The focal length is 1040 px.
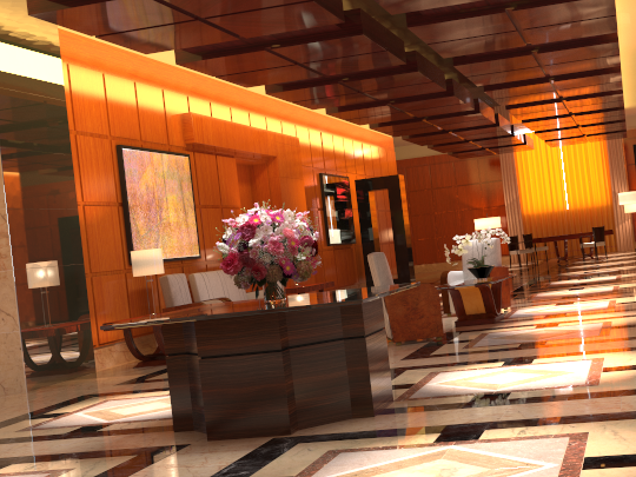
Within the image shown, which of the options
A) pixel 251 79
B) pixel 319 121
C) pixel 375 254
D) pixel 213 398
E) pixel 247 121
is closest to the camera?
pixel 213 398

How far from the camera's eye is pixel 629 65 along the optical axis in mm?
21275

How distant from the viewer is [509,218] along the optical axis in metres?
32.9

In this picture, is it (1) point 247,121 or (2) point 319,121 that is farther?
(2) point 319,121

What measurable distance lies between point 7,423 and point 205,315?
289 centimetres

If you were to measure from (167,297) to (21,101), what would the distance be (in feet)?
10.0

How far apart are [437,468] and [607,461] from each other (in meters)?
0.76

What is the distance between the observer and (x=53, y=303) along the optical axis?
36.1ft

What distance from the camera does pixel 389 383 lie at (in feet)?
22.2

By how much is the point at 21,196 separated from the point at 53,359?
1.69 meters

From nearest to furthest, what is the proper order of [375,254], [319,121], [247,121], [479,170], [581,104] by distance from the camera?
[375,254], [247,121], [581,104], [319,121], [479,170]

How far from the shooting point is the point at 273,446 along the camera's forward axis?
575 cm

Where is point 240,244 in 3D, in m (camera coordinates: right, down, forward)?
(-0.48, 0.04, 6.58)

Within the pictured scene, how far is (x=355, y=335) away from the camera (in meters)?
6.35

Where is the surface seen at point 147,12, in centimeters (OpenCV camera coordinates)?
(-148, -198, 928)

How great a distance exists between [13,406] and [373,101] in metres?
9.29

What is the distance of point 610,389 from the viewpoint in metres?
6.24

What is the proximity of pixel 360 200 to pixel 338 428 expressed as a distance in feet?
54.3

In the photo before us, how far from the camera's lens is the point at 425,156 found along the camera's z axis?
111 ft

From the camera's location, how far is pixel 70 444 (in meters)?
6.75

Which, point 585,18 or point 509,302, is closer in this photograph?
point 585,18

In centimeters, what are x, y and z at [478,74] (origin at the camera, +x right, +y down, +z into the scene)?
(228, -232, 1467)

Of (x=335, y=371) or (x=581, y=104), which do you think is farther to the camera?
(x=581, y=104)
